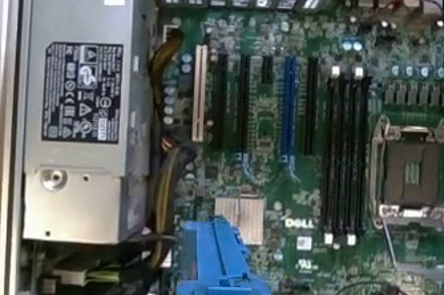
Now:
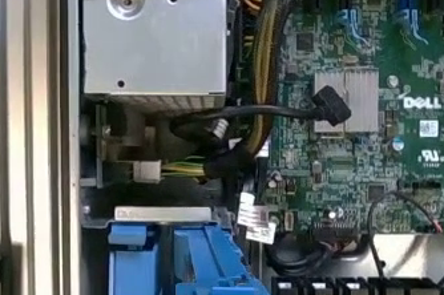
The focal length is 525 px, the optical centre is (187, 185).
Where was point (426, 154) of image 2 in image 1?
[301, 263]
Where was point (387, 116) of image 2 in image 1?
[272, 232]
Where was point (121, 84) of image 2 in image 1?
[48, 233]
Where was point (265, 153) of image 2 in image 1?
[167, 264]
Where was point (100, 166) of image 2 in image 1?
[34, 282]
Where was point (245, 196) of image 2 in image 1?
out of view
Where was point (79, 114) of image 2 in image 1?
[18, 253]
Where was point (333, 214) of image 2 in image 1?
out of view
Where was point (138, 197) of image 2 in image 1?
out of view
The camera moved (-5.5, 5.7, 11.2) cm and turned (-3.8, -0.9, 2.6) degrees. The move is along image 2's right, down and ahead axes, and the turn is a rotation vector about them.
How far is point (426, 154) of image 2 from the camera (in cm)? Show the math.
Match in image 1: (301, 263)
Lens distortion: small
Without the rotation = (301, 263) rotated by (3.8, 0.9, -2.6) degrees = (311, 223)
Disparity in x = 311 - 426 = -115 px
Pixels from centre = 311 - 187 = 124 px
Depth = (focal length · move right - pixels from centre · move ahead) / disparity = (525 · (-5.5) - 124 · 11.2) / (-115) = (-2887.5 - 1388.8) / (-115) = -4276.3 / (-115) = 37.2 cm
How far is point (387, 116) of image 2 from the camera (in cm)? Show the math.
Match in image 1: (272, 232)
Lens distortion: small
Without the rotation = (272, 232) rotated by (3.8, 0.9, -2.6) degrees = (281, 193)
Disparity in x = 281 - 387 = -106 px
Pixels from centre = 281 - 187 = 94 px
Depth = (focal length · move right - pixels from centre · move ahead) / disparity = (525 · (-5.5) - 94 · 11.2) / (-106) = (-2887.5 - 1052.8) / (-106) = -3940.3 / (-106) = 37.2 cm
